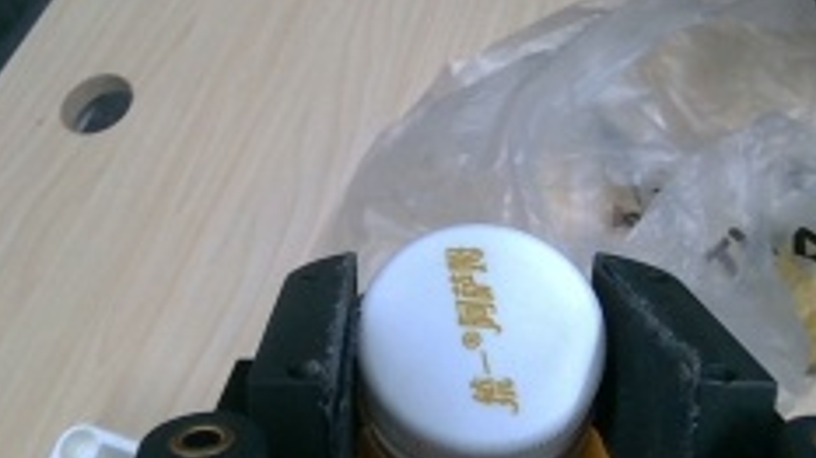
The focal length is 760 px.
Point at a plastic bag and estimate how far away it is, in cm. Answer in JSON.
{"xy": [670, 131], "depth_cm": 40.9}
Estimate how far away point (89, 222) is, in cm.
46.1
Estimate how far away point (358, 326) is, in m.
0.095
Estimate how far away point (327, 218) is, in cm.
44.1
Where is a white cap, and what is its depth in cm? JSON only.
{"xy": [478, 319], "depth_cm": 9.2}
